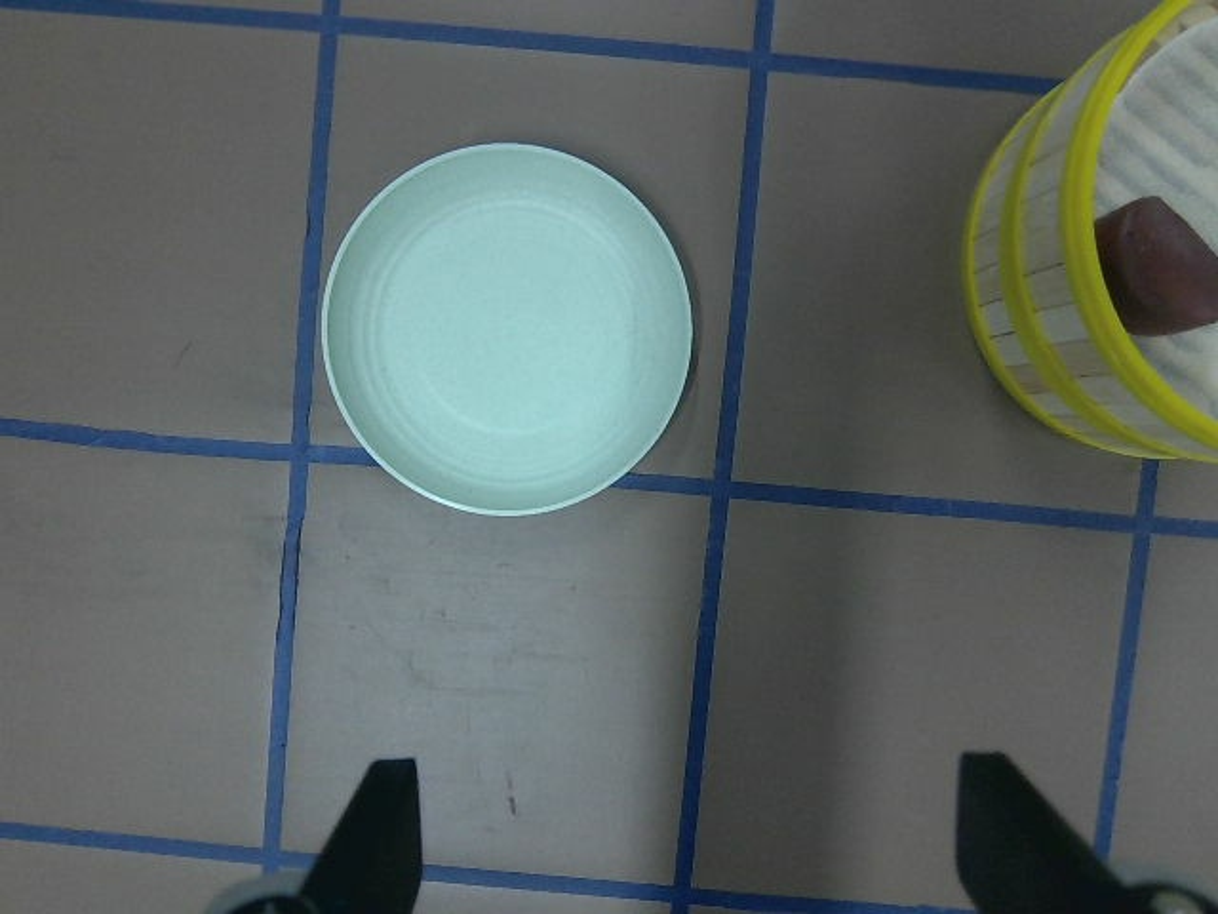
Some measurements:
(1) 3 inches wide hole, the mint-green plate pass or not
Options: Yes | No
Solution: No
